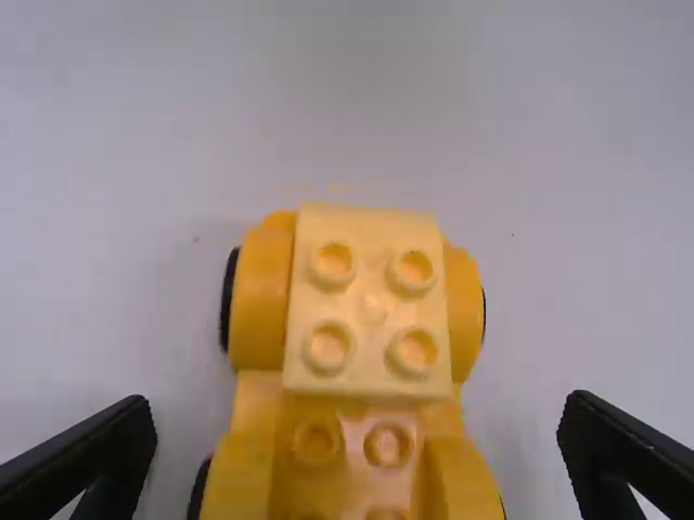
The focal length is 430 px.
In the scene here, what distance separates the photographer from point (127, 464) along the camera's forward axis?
0.084 metres

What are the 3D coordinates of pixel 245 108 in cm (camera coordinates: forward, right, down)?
(14.7, -3.9, -5.4)

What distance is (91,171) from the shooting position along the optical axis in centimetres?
12.8

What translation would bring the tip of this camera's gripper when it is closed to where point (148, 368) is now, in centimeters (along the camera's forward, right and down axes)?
(1.3, -5.4, -0.7)

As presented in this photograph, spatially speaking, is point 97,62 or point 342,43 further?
point 342,43

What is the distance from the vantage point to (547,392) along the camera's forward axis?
12.2cm

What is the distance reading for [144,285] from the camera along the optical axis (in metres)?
0.117

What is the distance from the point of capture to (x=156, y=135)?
137 mm

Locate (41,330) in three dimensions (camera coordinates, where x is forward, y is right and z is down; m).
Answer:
(0.108, -0.081, 0.017)

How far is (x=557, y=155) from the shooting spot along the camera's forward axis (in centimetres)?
16.1

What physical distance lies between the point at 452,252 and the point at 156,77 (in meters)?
0.122

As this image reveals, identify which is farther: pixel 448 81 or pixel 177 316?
pixel 448 81

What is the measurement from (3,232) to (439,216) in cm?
12.8

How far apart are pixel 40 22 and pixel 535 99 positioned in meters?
0.187

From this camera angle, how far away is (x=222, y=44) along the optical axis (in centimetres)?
15.8

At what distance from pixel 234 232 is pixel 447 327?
7.4 cm

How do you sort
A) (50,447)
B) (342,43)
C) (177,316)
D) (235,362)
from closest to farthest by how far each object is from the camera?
(50,447) → (235,362) → (177,316) → (342,43)

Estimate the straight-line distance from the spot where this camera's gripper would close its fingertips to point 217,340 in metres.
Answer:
0.045

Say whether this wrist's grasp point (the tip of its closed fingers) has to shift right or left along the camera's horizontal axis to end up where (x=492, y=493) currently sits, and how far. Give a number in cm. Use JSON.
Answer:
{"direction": "right", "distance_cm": 2.5}

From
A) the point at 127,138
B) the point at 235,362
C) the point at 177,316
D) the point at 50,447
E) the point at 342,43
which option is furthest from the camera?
the point at 342,43

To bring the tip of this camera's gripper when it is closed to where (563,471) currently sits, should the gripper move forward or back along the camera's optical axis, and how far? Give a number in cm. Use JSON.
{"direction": "forward", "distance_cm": 1.9}

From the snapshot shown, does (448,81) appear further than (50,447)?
Yes

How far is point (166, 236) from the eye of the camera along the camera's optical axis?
123mm

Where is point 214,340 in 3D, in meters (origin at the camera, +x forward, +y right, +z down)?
(0.114, -0.038, 0.021)

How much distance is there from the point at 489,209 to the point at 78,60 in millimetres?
151

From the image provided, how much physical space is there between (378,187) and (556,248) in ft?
0.210

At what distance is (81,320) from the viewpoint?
0.110 meters
